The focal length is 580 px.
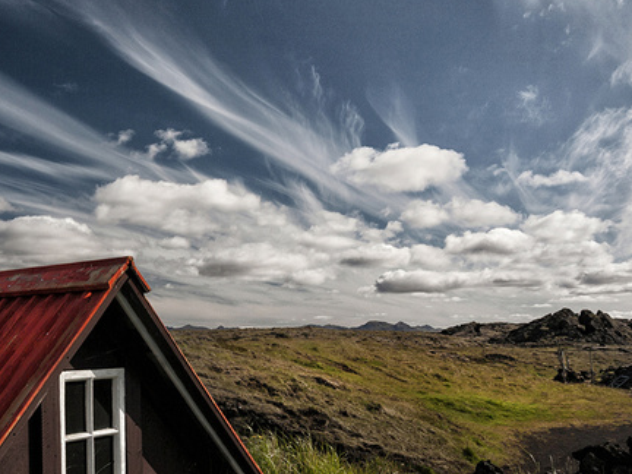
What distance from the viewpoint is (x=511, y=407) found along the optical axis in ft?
95.7

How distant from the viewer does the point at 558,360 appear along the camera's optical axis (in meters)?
55.8

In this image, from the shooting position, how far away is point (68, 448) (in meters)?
5.84

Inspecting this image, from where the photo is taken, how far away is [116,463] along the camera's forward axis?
616 cm

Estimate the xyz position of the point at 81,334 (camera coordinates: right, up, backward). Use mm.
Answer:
(-2365, -993, -5425)

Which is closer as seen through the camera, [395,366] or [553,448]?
[553,448]

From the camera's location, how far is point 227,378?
1823cm

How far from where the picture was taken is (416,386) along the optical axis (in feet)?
96.2

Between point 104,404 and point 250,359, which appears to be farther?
point 250,359

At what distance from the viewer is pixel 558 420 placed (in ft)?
93.0

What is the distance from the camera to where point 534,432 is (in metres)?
25.7

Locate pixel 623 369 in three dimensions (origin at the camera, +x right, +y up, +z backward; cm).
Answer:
(2172, -1015, -4731)

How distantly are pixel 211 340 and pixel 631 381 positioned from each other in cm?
2872

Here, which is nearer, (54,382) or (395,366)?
(54,382)

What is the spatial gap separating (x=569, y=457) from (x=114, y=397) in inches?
748

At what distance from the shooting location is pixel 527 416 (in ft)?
93.4

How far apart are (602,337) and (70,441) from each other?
87768 millimetres

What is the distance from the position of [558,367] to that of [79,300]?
49.9m

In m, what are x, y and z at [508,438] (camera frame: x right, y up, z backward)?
(7.13, -8.01, -24.00)

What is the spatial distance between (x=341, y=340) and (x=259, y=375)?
87.7 feet

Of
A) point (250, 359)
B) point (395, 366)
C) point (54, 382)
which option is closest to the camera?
point (54, 382)

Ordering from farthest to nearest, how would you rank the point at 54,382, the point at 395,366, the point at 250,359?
1. the point at 395,366
2. the point at 250,359
3. the point at 54,382

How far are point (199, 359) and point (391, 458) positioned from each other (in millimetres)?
6836
